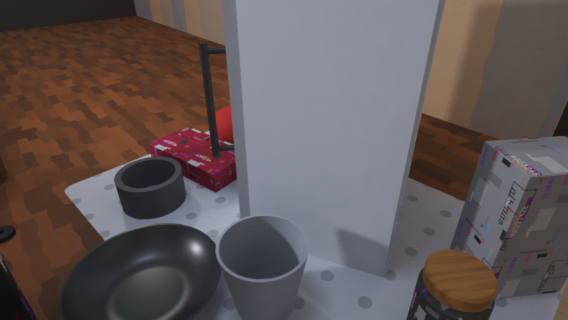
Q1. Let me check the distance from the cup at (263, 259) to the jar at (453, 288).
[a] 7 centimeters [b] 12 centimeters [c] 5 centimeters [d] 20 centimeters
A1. d

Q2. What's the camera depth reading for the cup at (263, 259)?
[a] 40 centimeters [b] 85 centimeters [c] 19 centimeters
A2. a

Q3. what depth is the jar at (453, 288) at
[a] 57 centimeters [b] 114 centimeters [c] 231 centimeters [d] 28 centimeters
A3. d

